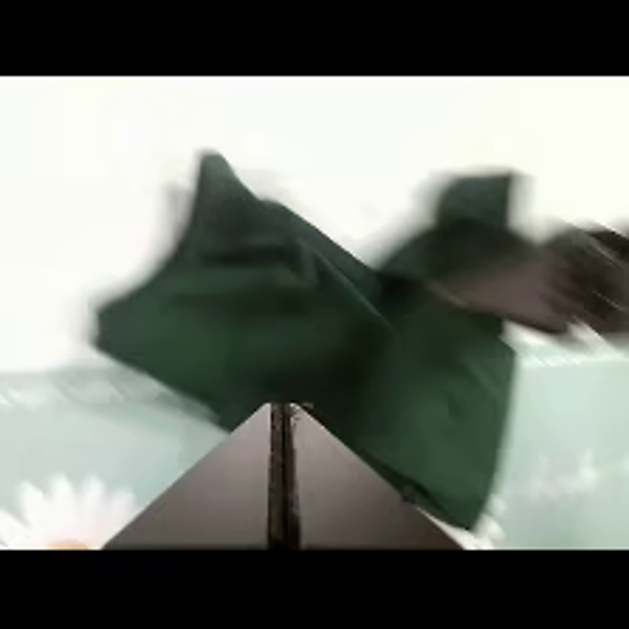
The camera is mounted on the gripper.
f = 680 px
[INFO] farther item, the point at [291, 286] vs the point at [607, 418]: the point at [607, 418]
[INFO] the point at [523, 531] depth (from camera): 601mm
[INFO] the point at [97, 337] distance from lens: 436mm
